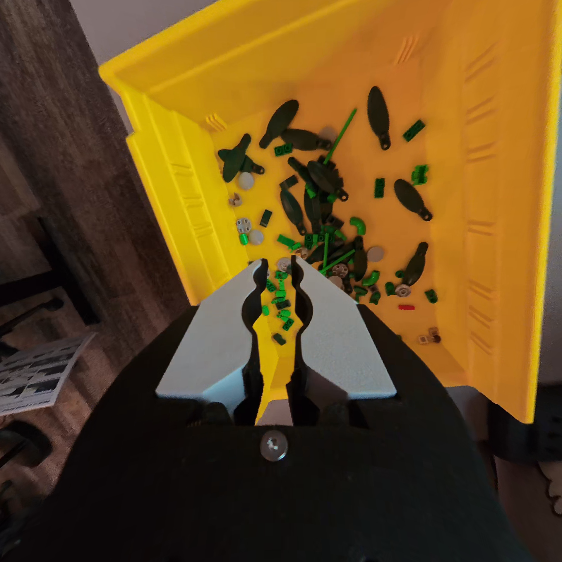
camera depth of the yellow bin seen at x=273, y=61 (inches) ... 6.0
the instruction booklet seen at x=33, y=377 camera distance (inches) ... 32.1
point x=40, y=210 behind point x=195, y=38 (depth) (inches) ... 38.2
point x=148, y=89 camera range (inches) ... 5.9
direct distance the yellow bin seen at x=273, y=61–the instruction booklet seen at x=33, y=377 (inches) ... 46.4
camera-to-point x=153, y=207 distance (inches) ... 6.0
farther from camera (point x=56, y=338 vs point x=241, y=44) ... point x=56, y=338
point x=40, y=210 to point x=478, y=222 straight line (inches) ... 62.4
